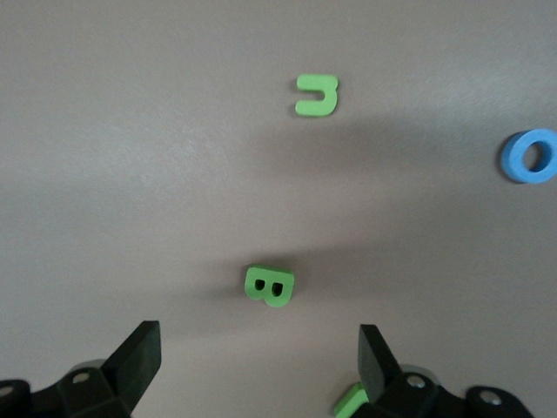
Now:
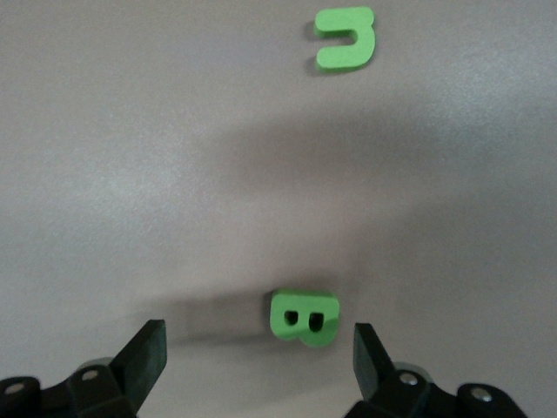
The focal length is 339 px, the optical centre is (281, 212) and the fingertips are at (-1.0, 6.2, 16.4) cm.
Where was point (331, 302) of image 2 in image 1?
[289, 276]
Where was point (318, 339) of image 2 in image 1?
[277, 301]
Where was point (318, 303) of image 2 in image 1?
[279, 276]
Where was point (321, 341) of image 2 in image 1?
[279, 303]
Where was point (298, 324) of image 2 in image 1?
[264, 289]
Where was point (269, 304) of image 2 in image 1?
[245, 274]
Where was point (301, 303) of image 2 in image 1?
[267, 275]
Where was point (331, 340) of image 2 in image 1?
[286, 302]
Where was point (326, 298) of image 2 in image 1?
[286, 273]
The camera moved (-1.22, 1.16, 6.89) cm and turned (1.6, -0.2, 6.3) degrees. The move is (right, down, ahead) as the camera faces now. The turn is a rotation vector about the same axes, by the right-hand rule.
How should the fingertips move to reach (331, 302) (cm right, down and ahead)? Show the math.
Match in image 1: (289, 276)
Lens distortion: small
Corrected for the turn = (289, 276) rotated by (-1.6, 0.2, -6.3) degrees = (298, 285)
Disparity in x = 298 - 331 = -33 px
Pixels from centre = 298 - 281 = 17 px
Depth = (focal length * move right - pixels from centre * move ahead) / disparity = (339 * (-1.22) - 17 * 6.89) / (-33) = (-413.58 - 117.13) / (-33) = -530.71 / (-33) = 16.1 cm
Right of the camera = (x - centre x) * depth / focal length = (331 - 281) * 16.1 / 339 = 2.4 cm
Down from the camera = (y - centre y) * depth / focal length = (302 - 212) * 16.1 / 339 = 4.3 cm
From the fingertips = (right, down, depth) - fingertips = (2.4, 4.3, 16.1) - (-1.0, 6.2, 16.4) = (3.4, -1.9, -0.3) cm
Between the fingers? no
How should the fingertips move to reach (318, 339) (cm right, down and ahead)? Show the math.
Match in image 1: (277, 301)
Lens distortion: small
Corrected for the turn = (277, 301) rotated by (-1.6, 0.2, -6.3) degrees = (289, 311)
Disparity in x = 289 - 318 = -29 px
Pixels from centre = 289 - 281 = 8 px
Depth = (focal length * move right - pixels from centre * move ahead) / disparity = (339 * (-1.22) - 8 * 6.89) / (-29) = (-413.58 - 55.12) / (-29) = -468.7 / (-29) = 16.2 cm
Right of the camera = (x - centre x) * depth / focal length = (318 - 281) * 16.2 / 339 = 1.8 cm
Down from the camera = (y - centre y) * depth / focal length = (339 - 212) * 16.2 / 339 = 6.1 cm
From the fingertips = (right, down, depth) - fingertips = (1.8, 6.1, 16.2) - (-1.0, 6.2, 16.4) = (2.8, -0.1, -0.2) cm
Between the fingers? maybe
